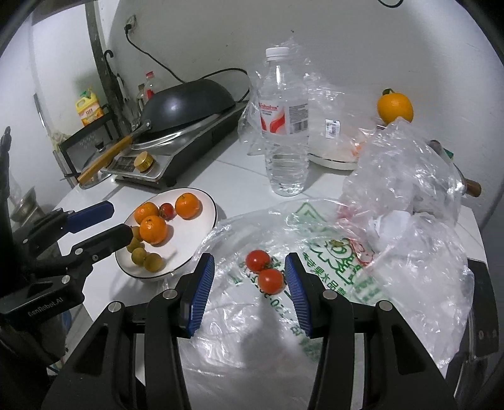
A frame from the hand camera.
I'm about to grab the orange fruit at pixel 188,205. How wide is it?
Around 3.9cm across.
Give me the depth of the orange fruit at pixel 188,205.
About 28.8cm from the camera.
